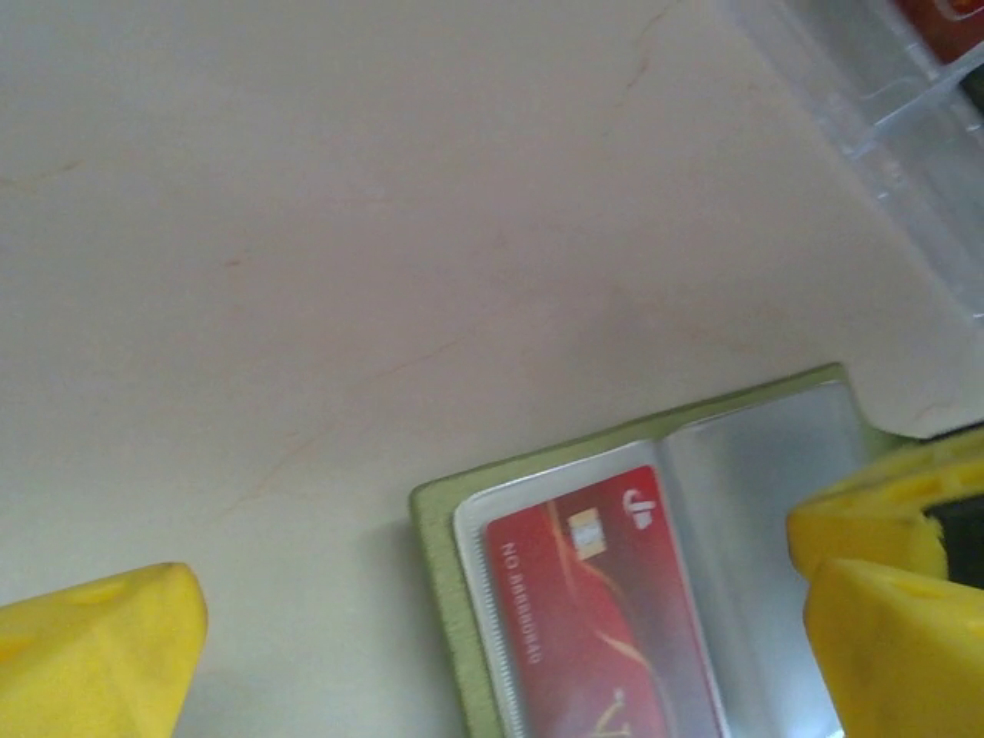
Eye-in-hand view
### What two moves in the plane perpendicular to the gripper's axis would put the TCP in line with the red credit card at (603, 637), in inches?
It's 1.0in to the right and 1.9in down.

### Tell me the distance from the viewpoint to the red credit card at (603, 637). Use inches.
I'd estimate 5.6in.

